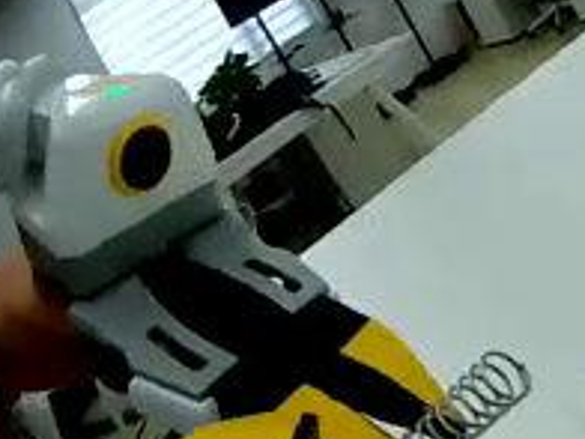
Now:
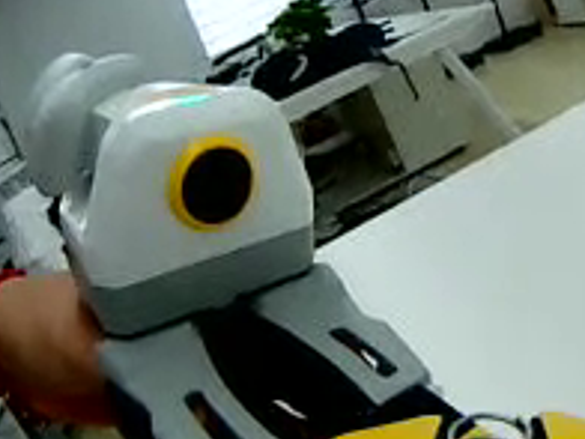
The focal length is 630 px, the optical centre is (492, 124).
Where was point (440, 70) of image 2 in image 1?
[373, 107]
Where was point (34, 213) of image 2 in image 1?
out of view
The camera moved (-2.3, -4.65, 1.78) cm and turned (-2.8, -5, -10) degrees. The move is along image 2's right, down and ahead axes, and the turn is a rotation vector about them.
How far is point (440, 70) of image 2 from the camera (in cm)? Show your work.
In image 1: (373, 107)
Lens distortion: small
Without the rotation = (373, 107) rotated by (2.8, 5, 10) degrees = (436, 61)
Shift in y = 61 - 70 = -9 px, too small to triangulate
Depth by eye ≈ 317.2 cm
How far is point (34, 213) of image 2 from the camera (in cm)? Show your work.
In image 1: out of view, so can't triangulate
Depth by eye ≈ 164.9 cm
